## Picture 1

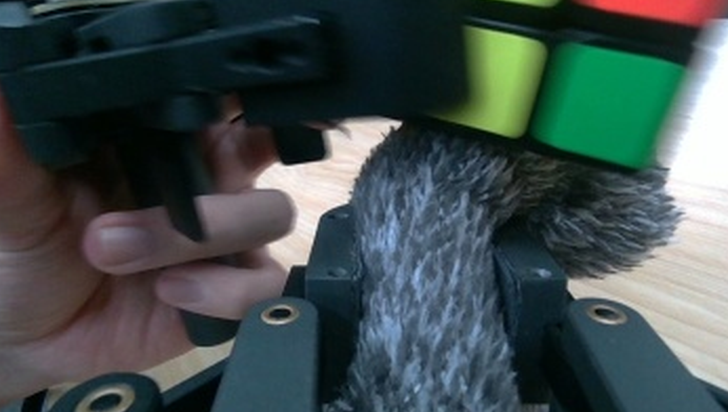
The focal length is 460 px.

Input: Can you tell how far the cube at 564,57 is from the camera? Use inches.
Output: 1.9
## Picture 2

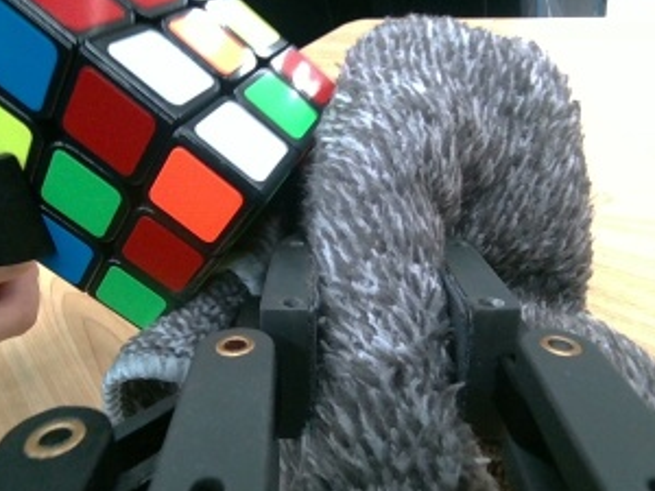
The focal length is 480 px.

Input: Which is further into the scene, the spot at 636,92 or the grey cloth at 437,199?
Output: spot at 636,92
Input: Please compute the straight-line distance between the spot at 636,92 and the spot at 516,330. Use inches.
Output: 12.4
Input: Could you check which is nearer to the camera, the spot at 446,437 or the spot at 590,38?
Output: spot at 446,437
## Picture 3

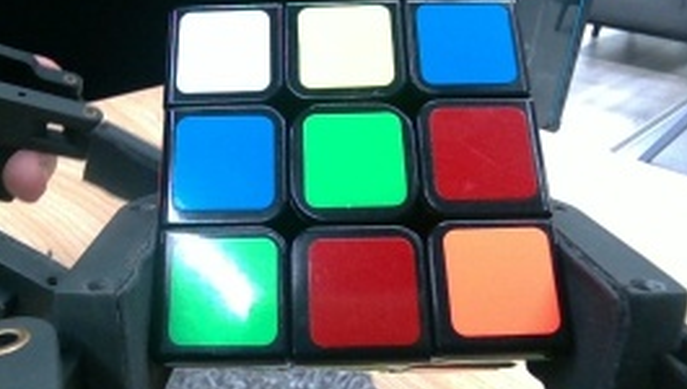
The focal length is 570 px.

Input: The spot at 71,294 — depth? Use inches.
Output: 2.6
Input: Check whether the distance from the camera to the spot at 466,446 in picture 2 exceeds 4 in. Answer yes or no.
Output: no
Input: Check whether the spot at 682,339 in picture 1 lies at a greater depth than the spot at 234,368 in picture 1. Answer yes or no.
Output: yes
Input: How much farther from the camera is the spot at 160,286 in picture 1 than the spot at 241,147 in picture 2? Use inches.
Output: 1.7
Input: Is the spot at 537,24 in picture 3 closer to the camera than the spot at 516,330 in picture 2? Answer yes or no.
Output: no
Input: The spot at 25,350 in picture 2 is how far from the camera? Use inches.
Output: 11.2
